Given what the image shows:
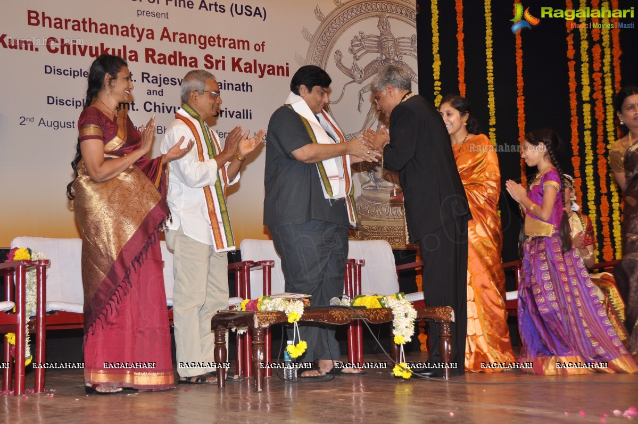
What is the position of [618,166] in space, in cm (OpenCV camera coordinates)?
(200, -31, 464)

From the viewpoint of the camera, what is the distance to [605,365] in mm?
3896

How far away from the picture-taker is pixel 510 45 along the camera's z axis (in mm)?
6500

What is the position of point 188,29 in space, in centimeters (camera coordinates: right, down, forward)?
(-98, -137, 519)

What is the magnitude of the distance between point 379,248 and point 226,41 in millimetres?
1965

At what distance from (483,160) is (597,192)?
273 centimetres

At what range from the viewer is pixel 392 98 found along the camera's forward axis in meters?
3.87

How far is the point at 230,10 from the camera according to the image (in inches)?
211

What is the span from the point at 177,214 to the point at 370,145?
1.16 meters

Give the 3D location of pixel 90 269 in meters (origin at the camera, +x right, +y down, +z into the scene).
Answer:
(-1.12, 0.28, 3.39)

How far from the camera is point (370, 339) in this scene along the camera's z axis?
591 cm

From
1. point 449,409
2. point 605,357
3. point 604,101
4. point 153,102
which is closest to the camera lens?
point 449,409

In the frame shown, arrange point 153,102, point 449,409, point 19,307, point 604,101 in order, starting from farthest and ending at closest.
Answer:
point 604,101
point 153,102
point 19,307
point 449,409

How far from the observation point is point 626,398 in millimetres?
2705

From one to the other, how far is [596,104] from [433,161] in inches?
138

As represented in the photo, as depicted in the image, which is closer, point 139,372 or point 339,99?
point 139,372

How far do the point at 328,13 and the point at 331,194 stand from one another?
95.3 inches

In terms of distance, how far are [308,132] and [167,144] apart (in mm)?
793

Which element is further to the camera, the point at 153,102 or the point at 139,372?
the point at 153,102

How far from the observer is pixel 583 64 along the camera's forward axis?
6547 mm

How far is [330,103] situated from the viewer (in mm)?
5777

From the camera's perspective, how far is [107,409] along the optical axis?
2.74 m

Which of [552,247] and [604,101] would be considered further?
[604,101]
